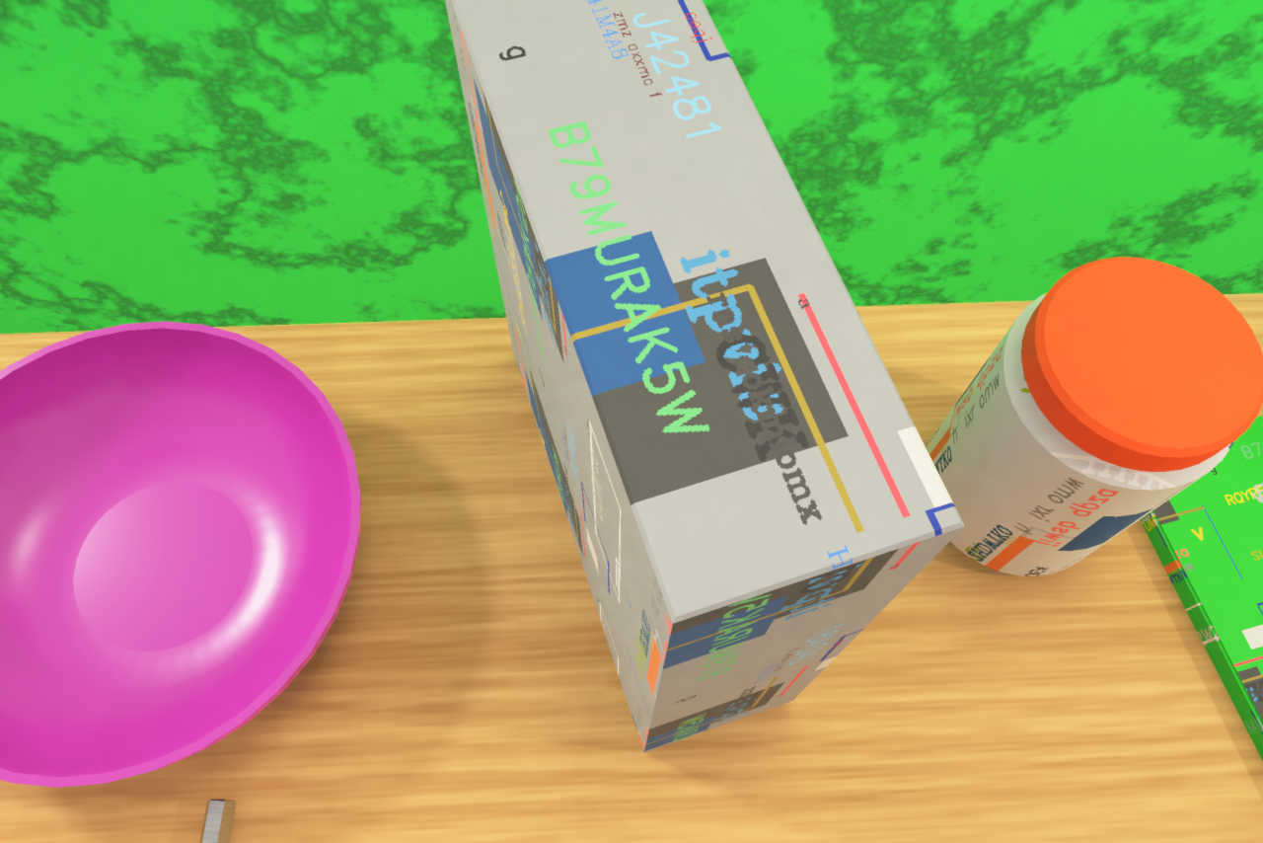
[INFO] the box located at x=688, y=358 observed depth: 198 millimetres
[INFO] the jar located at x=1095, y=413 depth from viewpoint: 284 millimetres
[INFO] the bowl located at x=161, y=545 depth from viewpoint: 381 millimetres
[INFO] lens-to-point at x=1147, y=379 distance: 288 millimetres
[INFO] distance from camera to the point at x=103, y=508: 387 millimetres
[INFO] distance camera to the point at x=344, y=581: 336 millimetres
